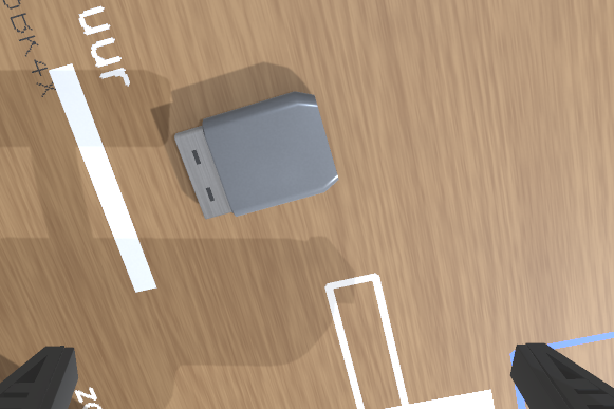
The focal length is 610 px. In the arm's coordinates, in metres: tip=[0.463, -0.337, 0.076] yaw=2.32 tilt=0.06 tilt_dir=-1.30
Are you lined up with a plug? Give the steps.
Plug: pixel (258, 155)
Spot straight below the gripper: (285, 172)
Gap right in the picture ≈ -0.009 m
Gap up in the picture ≈ 0.006 m
Picture right, in the arm's axes = (cos(yaw), sin(yaw)) = (cos(2.32), sin(2.32)) = (-0.681, 0.732)
Picture up, in the arm's axes = (-sin(yaw), cos(yaw)) = (-0.732, -0.681)
Move = gap right × picture right + gap up × picture up = -0.009 × (-0.681, 0.732) + 0.006 × (-0.732, -0.681) = (0.002, -0.011) m
New position = tip + move = (0.463, -0.337) + (0.002, -0.011) = (0.465, -0.348) m
Length of the move = √(0.002² + (-0.011)²) = 0.011 m
Lined up (within 0.02 m)? 0.011 < 0.02, so yes
